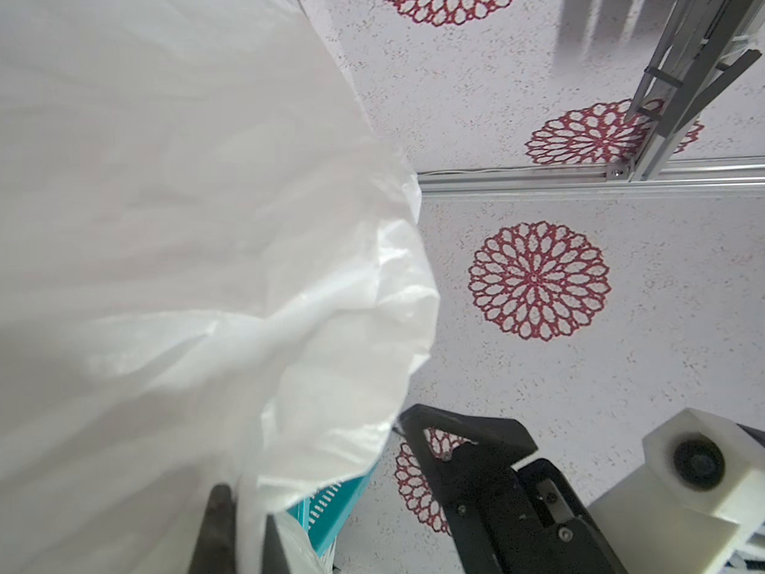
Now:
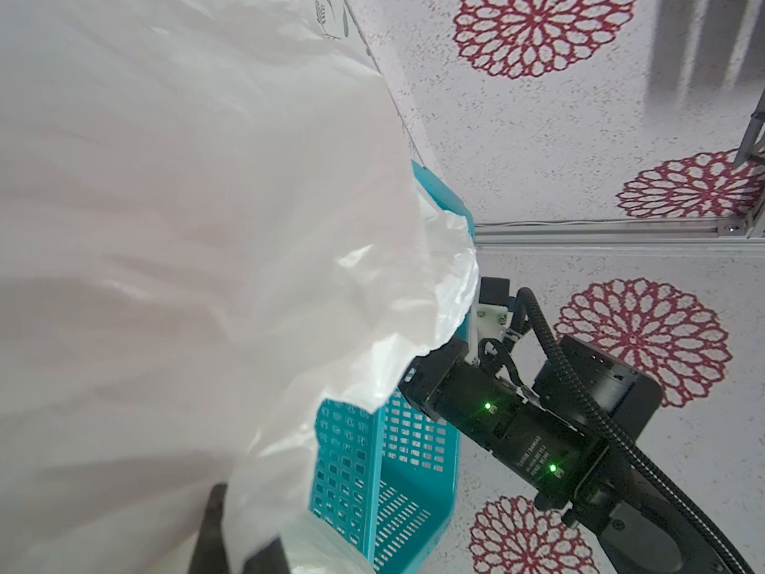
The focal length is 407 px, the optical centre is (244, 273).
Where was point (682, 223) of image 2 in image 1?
[578, 169]
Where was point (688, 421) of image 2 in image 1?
[574, 347]
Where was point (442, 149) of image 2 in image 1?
[369, 99]
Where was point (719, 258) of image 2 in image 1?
[605, 200]
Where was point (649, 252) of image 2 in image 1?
[550, 197]
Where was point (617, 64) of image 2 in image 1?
[532, 14]
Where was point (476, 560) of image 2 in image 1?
[401, 484]
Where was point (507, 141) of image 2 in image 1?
[431, 91]
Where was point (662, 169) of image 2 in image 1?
[565, 119]
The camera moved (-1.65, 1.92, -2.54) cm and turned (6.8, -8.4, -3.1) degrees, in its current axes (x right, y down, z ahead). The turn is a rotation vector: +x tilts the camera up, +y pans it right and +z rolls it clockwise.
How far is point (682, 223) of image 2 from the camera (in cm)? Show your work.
In image 1: (578, 169)
Lens distortion: small
With the camera's turn undone = (578, 169) rotated by (-6.8, 8.4, 3.1) degrees = (688, 230)
Disparity in y = 230 - 223 = 7 px, too small to triangulate
Depth by eye: about 66.2 cm
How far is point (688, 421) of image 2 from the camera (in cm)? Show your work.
In image 1: (574, 347)
Lens distortion: small, but non-square pixels can throw off triangulation
Depth by eye: about 60.9 cm
